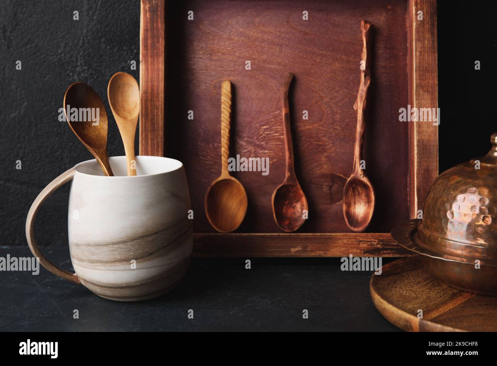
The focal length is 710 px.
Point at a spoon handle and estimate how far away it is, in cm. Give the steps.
Pixel: (361, 96)
Opposite edges: (357, 172), (367, 22)
Span in the image = √((367 - 357)² + (172 - 22)²) = 150 px
Physical span ≈ 12.6 cm
Distance from the camera = focal length · physical span / span in the image = 710 · 12.6 / 150 = 59.6 cm
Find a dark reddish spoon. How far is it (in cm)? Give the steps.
Pixel: (290, 186)
Opposite edges: (290, 72), (290, 231)
Span in the image = 231 - 72 = 159 px
Physical span ≈ 13.3 cm
Distance from the camera = focal length · physical span / span in the image = 710 · 13.3 / 159 = 59.4 cm
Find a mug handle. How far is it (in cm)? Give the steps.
Pixel: (31, 223)
Opposite edges: (49, 183), (49, 270)
Span in the image = 270 - 183 = 87 px
Physical span ≈ 6.4 cm
Distance from the camera = focal length · physical span / span in the image = 710 · 6.4 / 87 = 52.2 cm
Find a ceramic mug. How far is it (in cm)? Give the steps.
Pixel: (124, 227)
Opposite edges: (26, 235), (191, 223)
Span in the image = √((191 - 26)² + (235 - 223)²) = 165 px
Physical span ≈ 11.8 cm
Distance from the camera = focal length · physical span / span in the image = 710 · 11.8 / 165 = 50.8 cm
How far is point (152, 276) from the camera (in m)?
0.51
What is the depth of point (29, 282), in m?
0.56
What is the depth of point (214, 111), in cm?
59.9
